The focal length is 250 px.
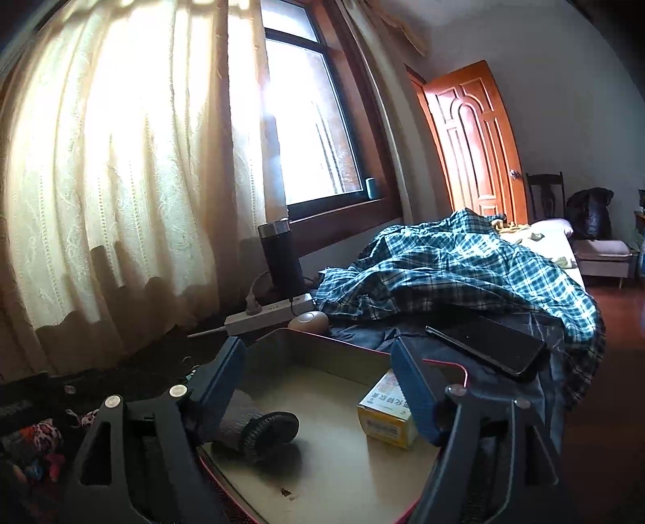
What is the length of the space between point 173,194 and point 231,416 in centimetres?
44.2

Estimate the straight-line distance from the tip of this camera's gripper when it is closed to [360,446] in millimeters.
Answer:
122

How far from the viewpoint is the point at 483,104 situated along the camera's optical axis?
50.44 inches

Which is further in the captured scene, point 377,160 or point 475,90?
point 475,90

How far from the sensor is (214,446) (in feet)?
0.631

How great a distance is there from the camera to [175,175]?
42.6 cm

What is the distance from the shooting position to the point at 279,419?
0.558ft

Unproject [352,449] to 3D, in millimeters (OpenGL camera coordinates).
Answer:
(30, -148, -172)

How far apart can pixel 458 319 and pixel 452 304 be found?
2.7 cm

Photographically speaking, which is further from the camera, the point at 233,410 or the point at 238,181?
the point at 238,181

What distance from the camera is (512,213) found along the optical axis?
1512 millimetres

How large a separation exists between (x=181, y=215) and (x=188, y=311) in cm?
21.6

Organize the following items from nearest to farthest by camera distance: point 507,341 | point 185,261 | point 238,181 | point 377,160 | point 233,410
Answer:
point 233,410 → point 507,341 → point 185,261 → point 238,181 → point 377,160

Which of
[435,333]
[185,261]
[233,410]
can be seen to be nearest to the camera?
[233,410]

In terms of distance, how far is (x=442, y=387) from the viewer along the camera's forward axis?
0.072 m

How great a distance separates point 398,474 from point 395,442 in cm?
2.9

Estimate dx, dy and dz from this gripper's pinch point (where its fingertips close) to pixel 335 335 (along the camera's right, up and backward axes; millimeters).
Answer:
(27, -57, -249)

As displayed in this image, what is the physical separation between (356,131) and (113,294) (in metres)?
1.222

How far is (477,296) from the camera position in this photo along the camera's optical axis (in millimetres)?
312

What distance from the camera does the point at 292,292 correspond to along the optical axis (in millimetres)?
523

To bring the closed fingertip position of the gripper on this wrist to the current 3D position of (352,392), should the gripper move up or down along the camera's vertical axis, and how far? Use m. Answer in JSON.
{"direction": "down", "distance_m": 0.090}

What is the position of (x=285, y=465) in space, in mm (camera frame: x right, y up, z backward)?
(-28, -164, -165)

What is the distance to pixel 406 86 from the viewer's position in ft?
3.145

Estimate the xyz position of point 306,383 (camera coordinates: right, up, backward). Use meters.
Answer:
(-0.014, -0.131, -0.280)

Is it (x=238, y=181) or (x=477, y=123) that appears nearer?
(x=238, y=181)

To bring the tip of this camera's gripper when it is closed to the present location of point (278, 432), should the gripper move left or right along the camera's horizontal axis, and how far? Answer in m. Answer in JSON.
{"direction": "left", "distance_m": 0.032}

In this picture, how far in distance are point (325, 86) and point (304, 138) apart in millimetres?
404
